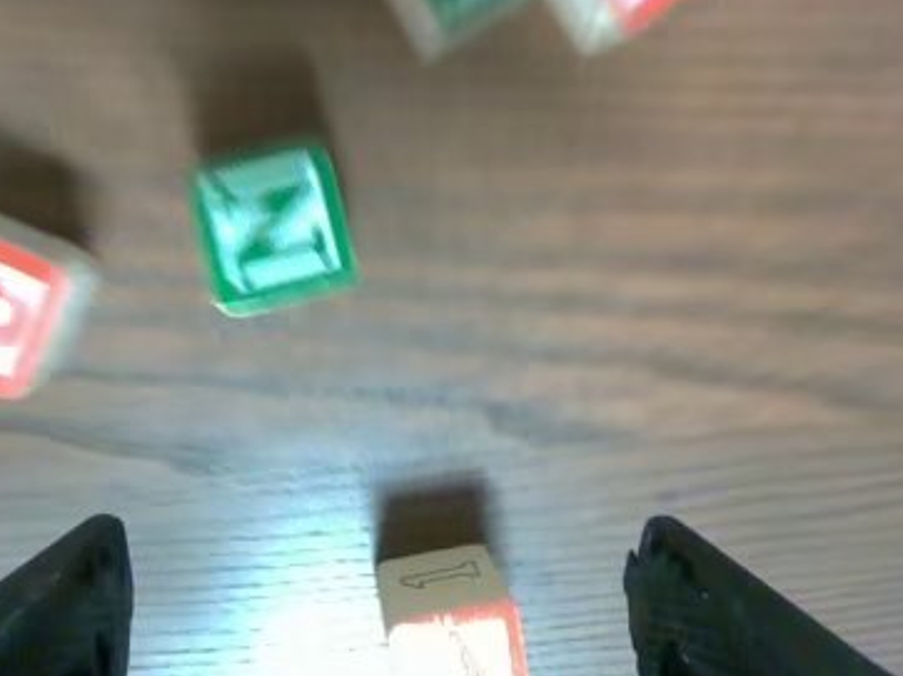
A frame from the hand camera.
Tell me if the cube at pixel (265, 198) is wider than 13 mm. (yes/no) yes
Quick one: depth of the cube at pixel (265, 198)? The cube at pixel (265, 198) sits about 16.5 cm away.
